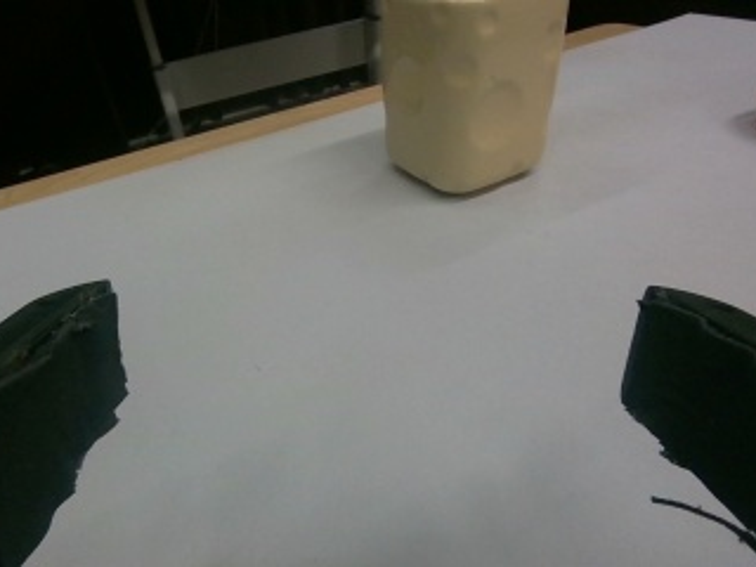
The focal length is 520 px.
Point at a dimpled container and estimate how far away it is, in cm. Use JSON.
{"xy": [471, 88], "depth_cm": 26.9}
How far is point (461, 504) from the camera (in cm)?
16.7
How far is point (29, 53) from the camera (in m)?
1.46
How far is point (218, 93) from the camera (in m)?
1.70
